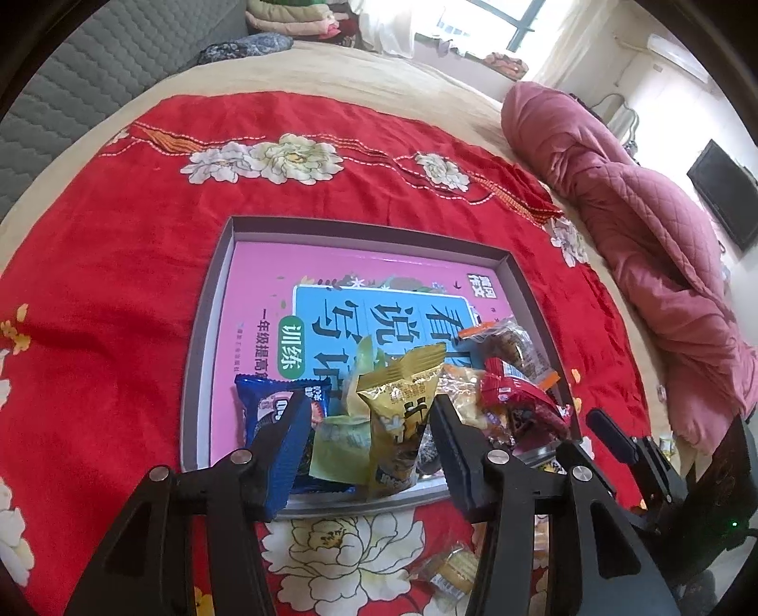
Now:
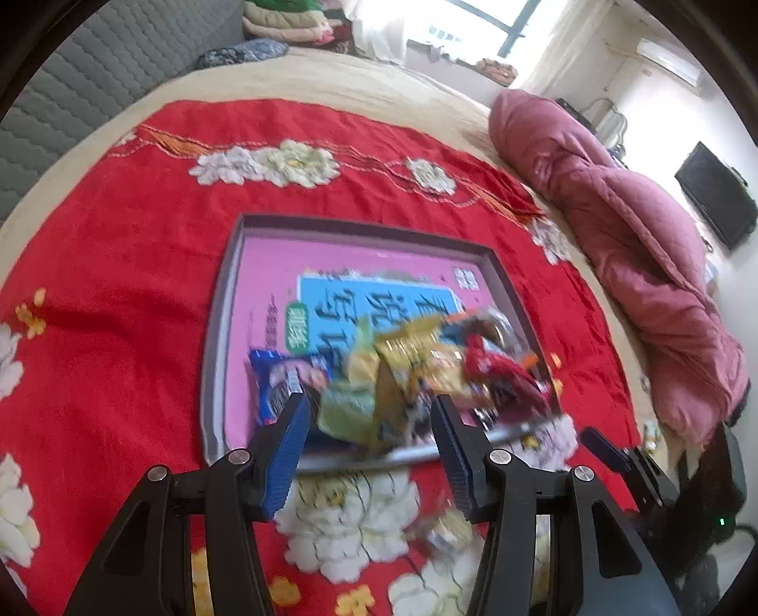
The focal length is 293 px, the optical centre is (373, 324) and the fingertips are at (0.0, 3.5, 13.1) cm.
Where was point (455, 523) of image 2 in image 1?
[461, 563]
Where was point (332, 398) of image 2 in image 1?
[327, 434]
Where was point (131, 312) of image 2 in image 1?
[111, 329]
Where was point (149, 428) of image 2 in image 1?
[130, 459]
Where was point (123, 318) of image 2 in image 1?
[102, 337]
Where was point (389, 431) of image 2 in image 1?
[391, 476]
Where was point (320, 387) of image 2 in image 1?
[314, 421]
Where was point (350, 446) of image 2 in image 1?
[347, 488]
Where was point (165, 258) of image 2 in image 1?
[148, 267]
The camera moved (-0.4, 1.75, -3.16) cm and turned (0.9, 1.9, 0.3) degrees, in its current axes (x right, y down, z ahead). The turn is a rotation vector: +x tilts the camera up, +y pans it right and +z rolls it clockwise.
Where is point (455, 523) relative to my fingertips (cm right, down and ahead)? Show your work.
Match in image 1: (461, 563)
Lens distortion: too large to triangulate
Depth by eye ≈ 17.1 cm
Right of the camera ≈ 6.0 cm
Down from the camera ≈ 14.4 cm
Offset = (right, down, depth) - fingertips = (6.0, 14.4, 17.1) - (0.0, 3.5, 13.1) = (6.0, 10.9, 4.0) cm
Is that point where the fingertips would close? no
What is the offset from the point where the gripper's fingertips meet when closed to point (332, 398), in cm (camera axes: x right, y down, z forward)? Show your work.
Match in image 1: (327, 434)
Lens distortion: too large to triangulate
Depth by eye ≈ 18.1 cm
Right of the camera = (x - centre x) * depth / focal length = (332 - 373) * 18.1 / 293 = -2.5 cm
Down from the camera = (y - centre y) * depth / focal length = (398 - 324) * 18.1 / 293 = 4.6 cm
Offset = (right, down, depth) - fingertips = (-2.5, 4.6, 18.1) - (0.0, 3.5, 13.1) = (-2.5, 1.1, 5.0) cm
Is that point where the fingertips would close? no
